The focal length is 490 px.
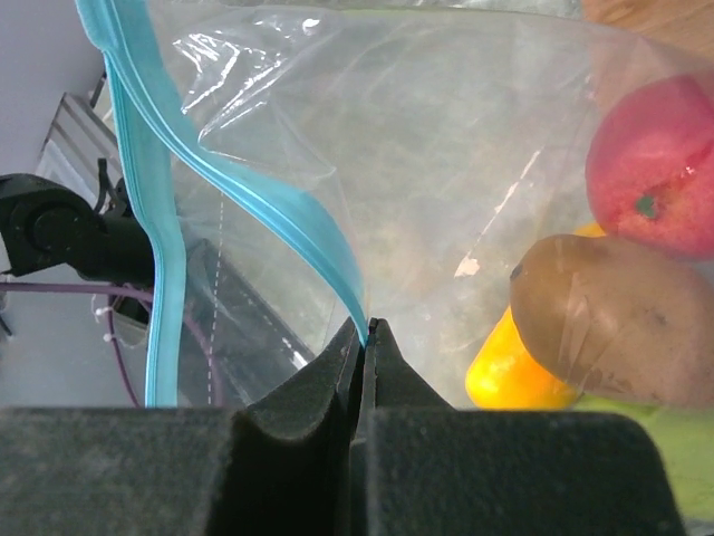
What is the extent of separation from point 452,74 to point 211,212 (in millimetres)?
255

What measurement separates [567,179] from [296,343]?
0.770 ft

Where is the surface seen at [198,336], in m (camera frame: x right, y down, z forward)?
(-0.144, 0.063, 0.451)

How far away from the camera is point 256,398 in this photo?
40.5 centimetres

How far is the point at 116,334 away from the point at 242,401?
0.20 metres

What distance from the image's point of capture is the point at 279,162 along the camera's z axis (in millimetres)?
417

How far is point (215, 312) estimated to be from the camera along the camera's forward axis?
0.45m

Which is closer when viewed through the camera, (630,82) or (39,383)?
(630,82)

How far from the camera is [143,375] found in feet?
1.64

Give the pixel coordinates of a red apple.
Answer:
[691,156]

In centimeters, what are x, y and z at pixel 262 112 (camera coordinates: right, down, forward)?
(-8.2, -13.7, 43.0)

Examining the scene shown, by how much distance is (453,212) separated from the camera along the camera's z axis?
1.050 ft

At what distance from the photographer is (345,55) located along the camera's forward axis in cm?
39.1

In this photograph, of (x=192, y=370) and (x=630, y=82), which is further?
(x=192, y=370)

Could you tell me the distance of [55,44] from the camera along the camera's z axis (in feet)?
1.96

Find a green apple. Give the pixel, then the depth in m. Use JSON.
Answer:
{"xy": [697, 458], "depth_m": 0.199}

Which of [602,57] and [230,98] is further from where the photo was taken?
[230,98]

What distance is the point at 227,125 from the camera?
43.9 cm

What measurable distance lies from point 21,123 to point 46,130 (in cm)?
2.8
